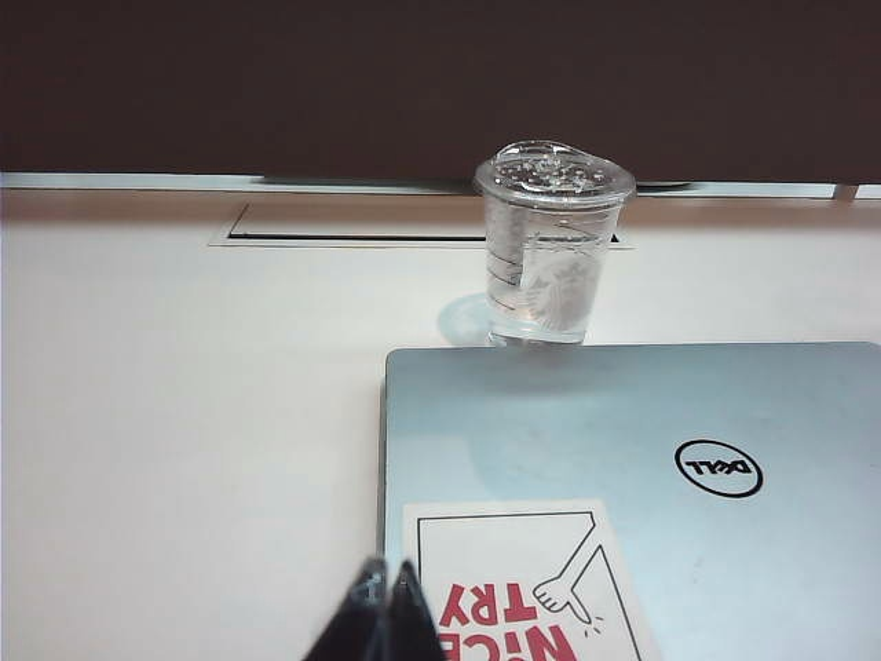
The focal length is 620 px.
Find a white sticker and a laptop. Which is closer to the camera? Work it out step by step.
White sticker: pixel (523, 577), depth ≈ 25.0 cm
Laptop: pixel (661, 412), depth ≈ 34.5 cm
Compare the depths: 25.0 < 34.5
Closer to the camera: white sticker
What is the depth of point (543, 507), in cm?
28.2
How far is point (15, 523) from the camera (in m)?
0.285
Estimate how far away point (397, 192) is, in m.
0.715
